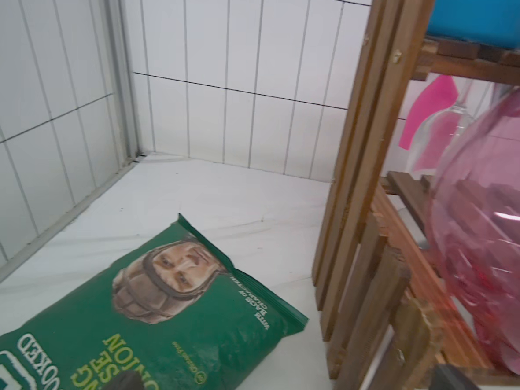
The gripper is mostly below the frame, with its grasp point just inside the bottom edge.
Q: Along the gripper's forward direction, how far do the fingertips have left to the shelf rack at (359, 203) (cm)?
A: Approx. 13.1 centimetres.
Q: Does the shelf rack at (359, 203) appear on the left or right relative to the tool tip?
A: Looks like right.
